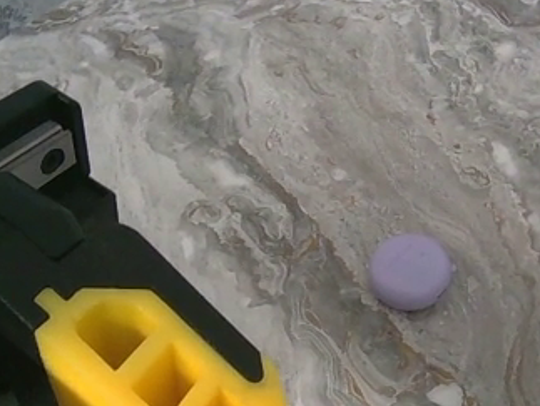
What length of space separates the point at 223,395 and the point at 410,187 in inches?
13.69

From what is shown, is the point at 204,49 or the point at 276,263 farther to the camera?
the point at 204,49

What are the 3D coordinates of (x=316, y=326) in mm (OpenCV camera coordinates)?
(29, 75, 390)

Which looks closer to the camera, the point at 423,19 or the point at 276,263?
the point at 276,263

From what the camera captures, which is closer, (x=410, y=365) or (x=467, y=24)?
(x=410, y=365)

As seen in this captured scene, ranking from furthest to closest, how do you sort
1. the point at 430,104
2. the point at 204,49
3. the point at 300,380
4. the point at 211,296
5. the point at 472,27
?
the point at 204,49 → the point at 472,27 → the point at 430,104 → the point at 211,296 → the point at 300,380

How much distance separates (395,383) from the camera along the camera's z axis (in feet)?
1.17

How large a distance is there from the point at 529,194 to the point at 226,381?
0.35m

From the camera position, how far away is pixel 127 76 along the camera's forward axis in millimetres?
572

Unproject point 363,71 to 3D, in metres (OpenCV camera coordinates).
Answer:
(0.074, -0.103, 0.521)

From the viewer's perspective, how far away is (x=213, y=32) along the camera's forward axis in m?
0.59

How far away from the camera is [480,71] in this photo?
49.5 cm

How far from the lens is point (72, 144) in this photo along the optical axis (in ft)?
0.48

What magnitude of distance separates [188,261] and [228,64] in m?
0.19

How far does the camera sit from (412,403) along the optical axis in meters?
0.35

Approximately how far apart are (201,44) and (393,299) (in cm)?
30.6

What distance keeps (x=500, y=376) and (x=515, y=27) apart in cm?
29.9

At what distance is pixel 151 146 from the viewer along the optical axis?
0.52 metres

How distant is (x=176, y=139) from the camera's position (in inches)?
20.24

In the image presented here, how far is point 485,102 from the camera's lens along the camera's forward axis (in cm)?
47.4

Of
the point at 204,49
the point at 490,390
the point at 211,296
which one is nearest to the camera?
the point at 490,390

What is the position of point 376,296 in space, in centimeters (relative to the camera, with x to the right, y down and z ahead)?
(6.6, 5.7, 39.4)

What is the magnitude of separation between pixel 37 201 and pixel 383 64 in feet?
1.42
